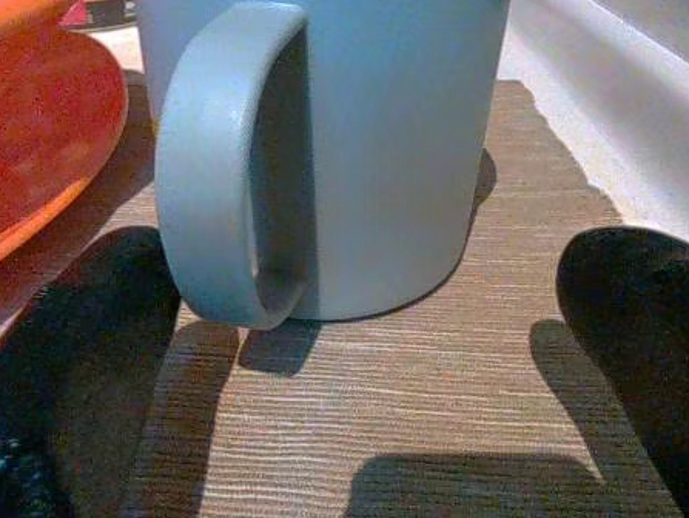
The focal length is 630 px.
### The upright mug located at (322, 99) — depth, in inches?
It's roughly 3.7 inches from the lens.

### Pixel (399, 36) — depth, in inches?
It's roughly 3.6 inches from the lens.

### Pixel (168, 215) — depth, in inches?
It's roughly 3.1 inches from the lens.

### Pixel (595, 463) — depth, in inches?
It's roughly 4.3 inches from the lens.

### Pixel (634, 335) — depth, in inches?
It's roughly 3.4 inches from the lens.

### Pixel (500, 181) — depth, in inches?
It's roughly 7.4 inches from the lens.

